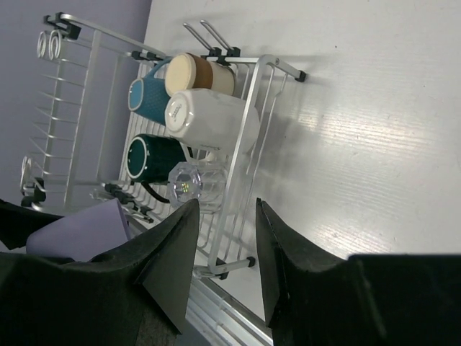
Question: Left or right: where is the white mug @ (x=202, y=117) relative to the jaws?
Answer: Left, that's it.

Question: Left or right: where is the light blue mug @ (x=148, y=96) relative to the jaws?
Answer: Left, that's it.

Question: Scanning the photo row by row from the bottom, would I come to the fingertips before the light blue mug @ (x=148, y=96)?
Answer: Yes.

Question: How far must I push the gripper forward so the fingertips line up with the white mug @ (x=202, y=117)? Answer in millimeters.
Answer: I'd say 182 mm.

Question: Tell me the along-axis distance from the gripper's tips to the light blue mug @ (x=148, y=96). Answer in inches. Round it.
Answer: The light blue mug @ (x=148, y=96) is 11 in ahead.

